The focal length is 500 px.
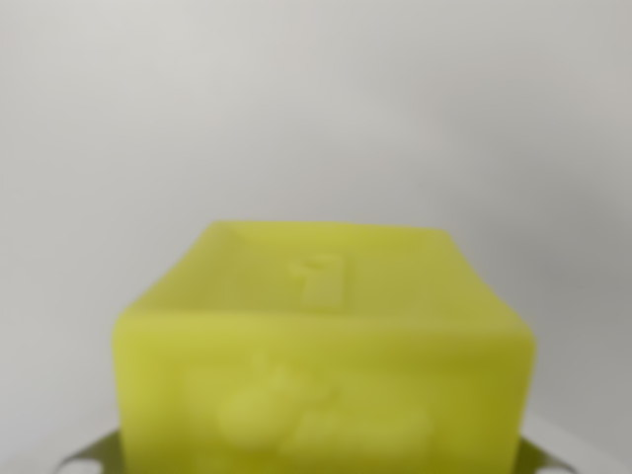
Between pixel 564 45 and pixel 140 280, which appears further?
pixel 140 280

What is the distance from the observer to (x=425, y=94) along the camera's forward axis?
1.123ft

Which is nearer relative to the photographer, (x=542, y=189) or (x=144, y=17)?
(x=144, y=17)

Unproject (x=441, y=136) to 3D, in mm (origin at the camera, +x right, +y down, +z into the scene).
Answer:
(83, -71, 350)

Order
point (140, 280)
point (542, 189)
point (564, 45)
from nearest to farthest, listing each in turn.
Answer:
point (564, 45), point (542, 189), point (140, 280)

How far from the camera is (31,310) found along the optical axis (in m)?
0.388

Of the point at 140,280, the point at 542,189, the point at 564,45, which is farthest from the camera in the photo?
the point at 140,280

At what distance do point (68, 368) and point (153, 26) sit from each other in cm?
26.9

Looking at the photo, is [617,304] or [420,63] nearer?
[420,63]

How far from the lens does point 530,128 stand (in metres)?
0.347

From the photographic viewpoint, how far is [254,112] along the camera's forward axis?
0.348 meters

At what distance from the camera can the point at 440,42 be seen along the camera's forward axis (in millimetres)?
333

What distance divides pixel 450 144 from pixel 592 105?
97 millimetres

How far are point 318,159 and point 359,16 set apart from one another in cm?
9.7

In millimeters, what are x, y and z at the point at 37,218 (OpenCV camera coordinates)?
(-210, -15, 369)

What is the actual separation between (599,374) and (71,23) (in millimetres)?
461

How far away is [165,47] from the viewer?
33.8 centimetres

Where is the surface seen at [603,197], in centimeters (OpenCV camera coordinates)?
(19.9, -2.9, 35.8)

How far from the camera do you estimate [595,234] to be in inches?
14.36

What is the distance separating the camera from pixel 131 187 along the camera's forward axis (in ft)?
1.191

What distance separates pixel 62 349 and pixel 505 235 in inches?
13.81

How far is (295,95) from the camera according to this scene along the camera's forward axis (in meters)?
0.345

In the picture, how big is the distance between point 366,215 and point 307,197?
0.046 meters
